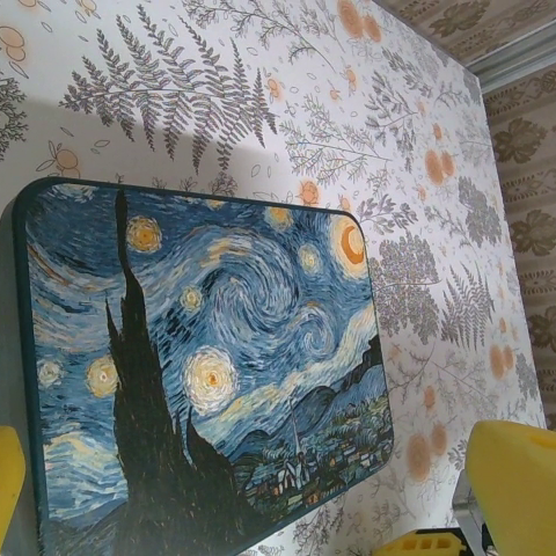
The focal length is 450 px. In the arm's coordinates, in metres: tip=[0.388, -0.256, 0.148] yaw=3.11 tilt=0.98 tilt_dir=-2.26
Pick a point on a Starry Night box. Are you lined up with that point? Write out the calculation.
Starry Night box: at (177, 344)
Going straight down, the gripper lands at: (120, 432)
Error right in the image ≈ 0.019 m
Error up in the image ≈ 0.028 m
Image right, in the arm's axes = (cos(yaw), sin(yaw)) = (cos(3.11), sin(3.11)) = (-1.000, 0.032)
Image up, in the arm's axes = (-sin(yaw), cos(yaw)) = (-0.032, -1.000)
Move = error right × image right + error up × image up = 0.019 × (-1.000, 0.032) + 0.028 × (-0.032, -1.000) = (-0.020, -0.027) m
Target = tip + move = (0.388, -0.256) + (-0.020, -0.027) = (0.368, -0.283) m
Distance to move = √((-0.020)² + (-0.027)²) = 0.034 m
Lined up (within 0.02 m)? 0.034 ≥ 0.02, so no
